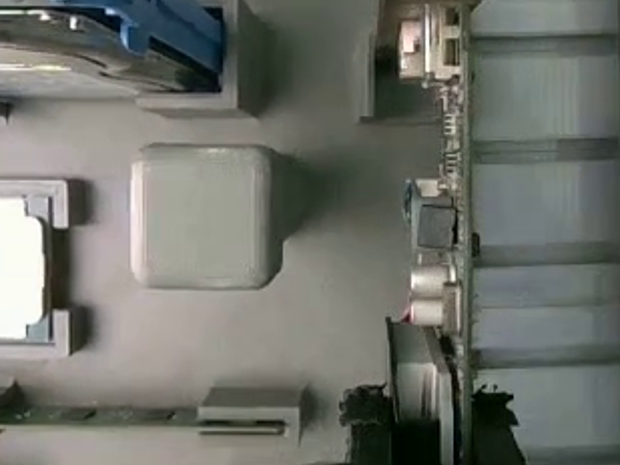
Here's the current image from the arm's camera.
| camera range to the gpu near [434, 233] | 6.0 in |
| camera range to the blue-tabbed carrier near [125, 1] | 6.0 in |
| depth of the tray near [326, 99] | 11.5 in |
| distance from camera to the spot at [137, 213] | 6.3 in |
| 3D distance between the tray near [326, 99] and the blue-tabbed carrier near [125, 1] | 5.7 in |
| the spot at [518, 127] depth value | 11.4 in |
